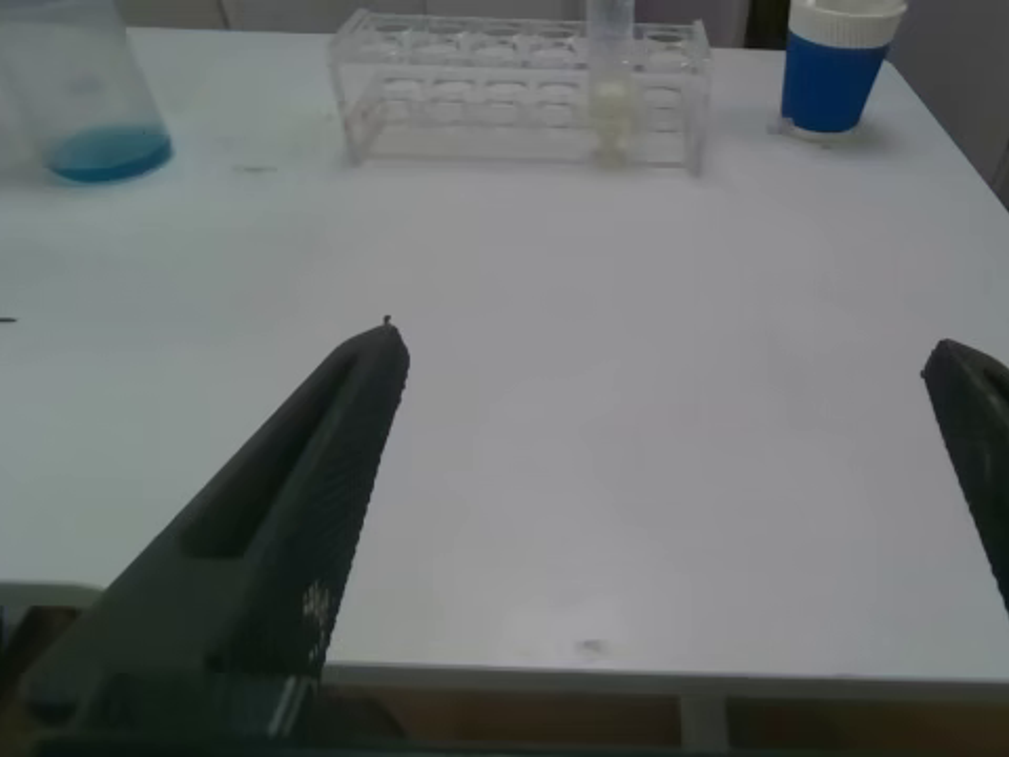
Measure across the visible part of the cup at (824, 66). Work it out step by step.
Real span ≈ 6.1 cm
Opposite edges: (787, 63), (877, 71)
Span in the image = √((877 - 787)² + (71 - 63)²) = 90 px
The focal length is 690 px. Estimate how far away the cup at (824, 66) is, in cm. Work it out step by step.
Depth = focal length × real span / span in the image = 690 × 6.1 / 90 = 46.8 cm
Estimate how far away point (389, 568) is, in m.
0.247
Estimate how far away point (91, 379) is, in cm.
31.1
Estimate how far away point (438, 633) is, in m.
0.230
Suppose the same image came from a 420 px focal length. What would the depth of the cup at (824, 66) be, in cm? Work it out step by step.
Depth = focal length × real span / span in the image = 420 × 6.1 / 90 = 28.5 cm
